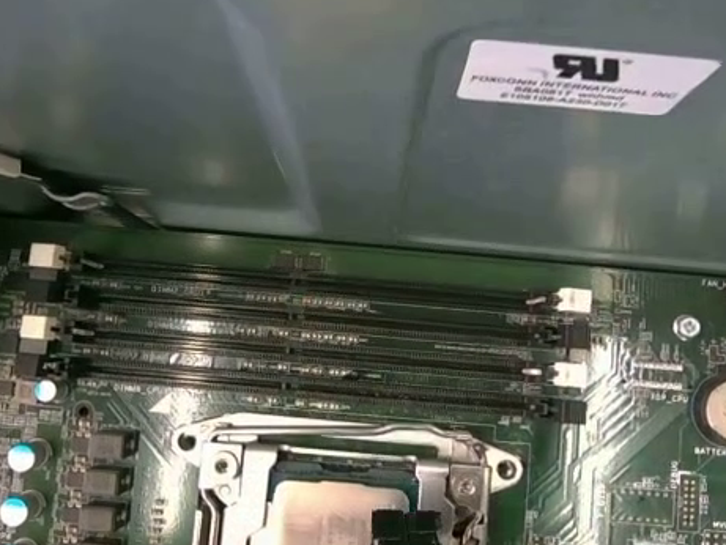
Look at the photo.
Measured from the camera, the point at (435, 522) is one hundred forty-seven millimetres away.
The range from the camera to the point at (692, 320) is one hundred eighty-five millimetres.
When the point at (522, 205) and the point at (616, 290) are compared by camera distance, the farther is the point at (616, 290).
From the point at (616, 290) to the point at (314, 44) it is one hundred forty-one millimetres.
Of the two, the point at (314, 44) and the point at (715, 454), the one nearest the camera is the point at (314, 44).
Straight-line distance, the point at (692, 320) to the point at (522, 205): eighty millimetres.
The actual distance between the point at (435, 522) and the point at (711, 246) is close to one hundred two millimetres.
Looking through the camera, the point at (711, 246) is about one hundred sixty-four millimetres away.
